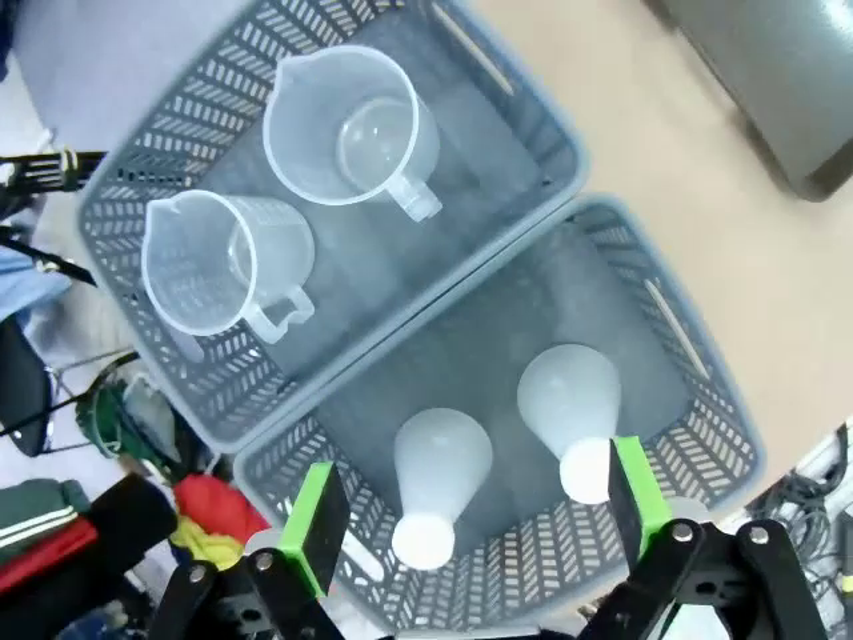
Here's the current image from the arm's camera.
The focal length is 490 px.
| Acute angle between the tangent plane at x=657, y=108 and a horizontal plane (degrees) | 0 |
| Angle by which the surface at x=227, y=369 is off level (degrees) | 89 |
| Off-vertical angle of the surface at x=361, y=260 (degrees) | 87 |
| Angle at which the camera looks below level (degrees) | 74 |
